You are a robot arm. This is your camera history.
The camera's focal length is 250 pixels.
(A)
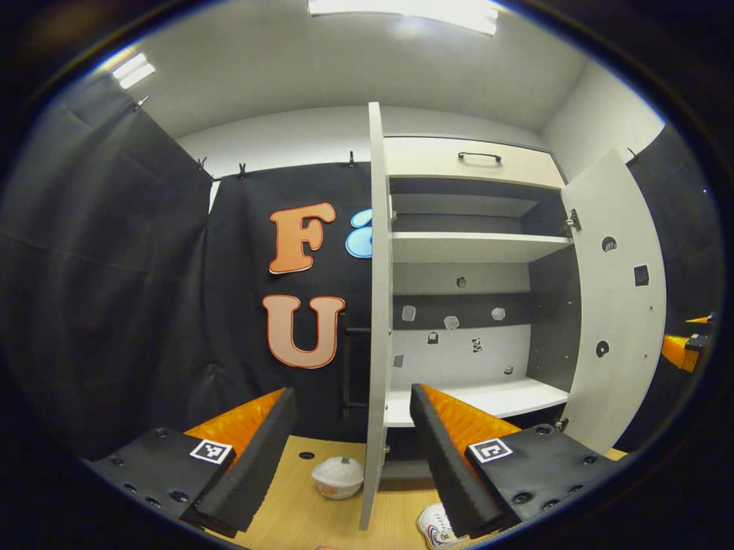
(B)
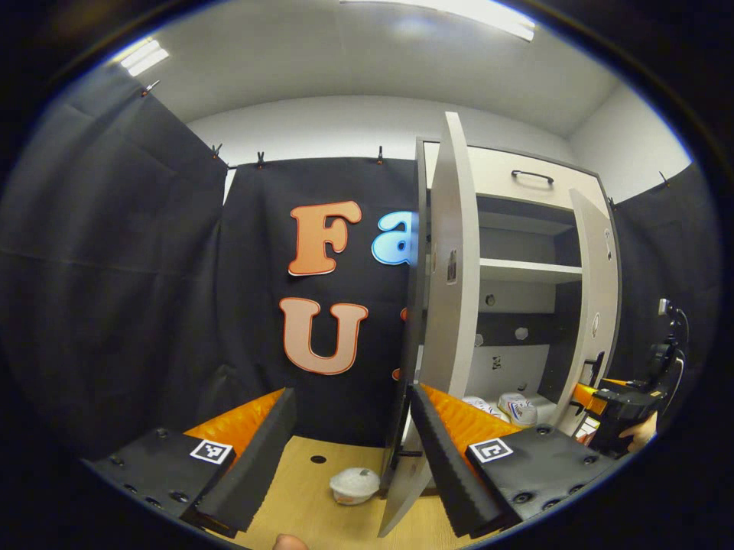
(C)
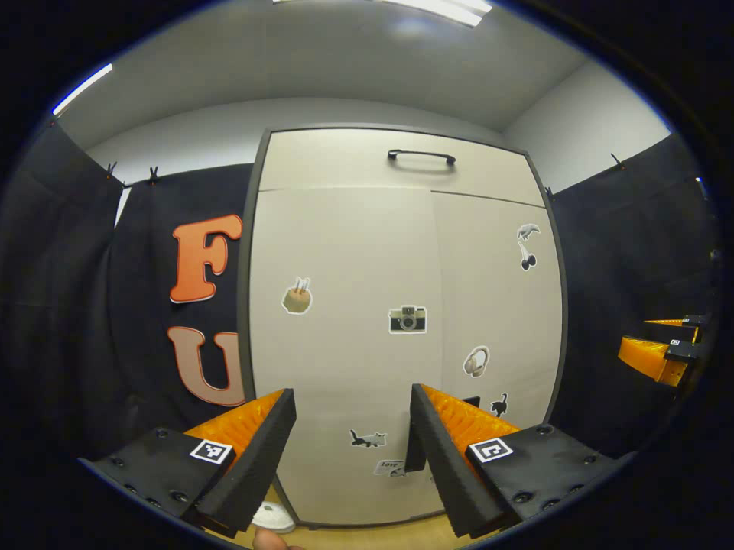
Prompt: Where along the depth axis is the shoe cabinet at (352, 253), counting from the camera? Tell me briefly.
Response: Estimated at 365 mm.

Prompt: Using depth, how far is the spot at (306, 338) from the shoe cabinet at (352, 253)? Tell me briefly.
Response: My estimate is 158 mm.

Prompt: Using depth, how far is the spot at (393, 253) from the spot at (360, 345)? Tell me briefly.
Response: That's roughly 165 mm.

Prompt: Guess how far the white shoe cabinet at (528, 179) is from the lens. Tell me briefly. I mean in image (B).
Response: 458 mm from the camera.

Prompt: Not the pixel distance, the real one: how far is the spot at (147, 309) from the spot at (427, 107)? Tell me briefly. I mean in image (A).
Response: Best guess: 2735 mm.

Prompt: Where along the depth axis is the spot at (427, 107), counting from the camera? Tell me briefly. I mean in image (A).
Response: Close to 1830 mm.

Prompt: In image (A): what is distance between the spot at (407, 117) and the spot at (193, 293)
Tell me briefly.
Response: 2255 mm

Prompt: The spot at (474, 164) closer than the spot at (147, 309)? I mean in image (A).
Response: yes

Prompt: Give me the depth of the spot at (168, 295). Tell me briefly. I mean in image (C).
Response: It's roughly 628 mm from the lens.

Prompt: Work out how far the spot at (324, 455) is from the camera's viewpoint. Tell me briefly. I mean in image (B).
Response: Around 689 mm.

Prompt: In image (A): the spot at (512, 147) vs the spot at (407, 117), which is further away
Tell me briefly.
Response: That would be the spot at (407, 117).

